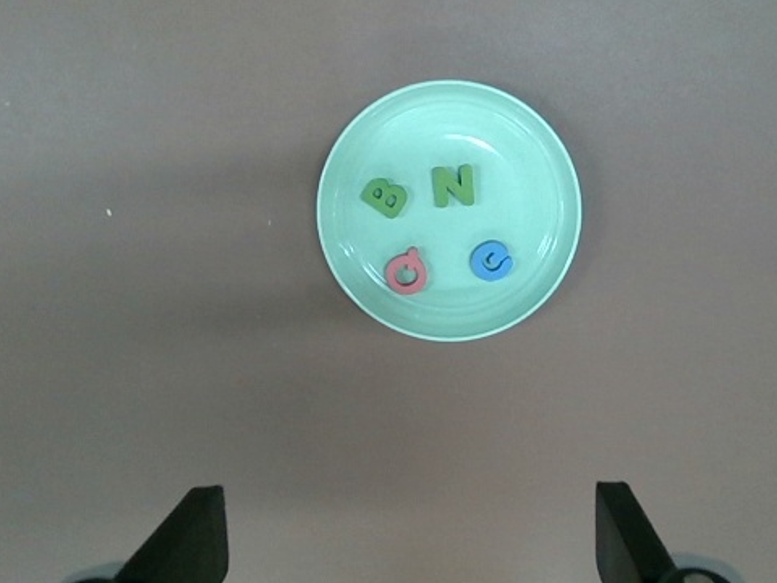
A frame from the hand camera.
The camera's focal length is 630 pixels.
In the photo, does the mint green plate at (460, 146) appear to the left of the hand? No
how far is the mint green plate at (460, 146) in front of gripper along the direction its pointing Around 32.7 centimeters
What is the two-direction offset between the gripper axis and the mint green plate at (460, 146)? Right 2.0 centimeters and up 11.4 centimeters
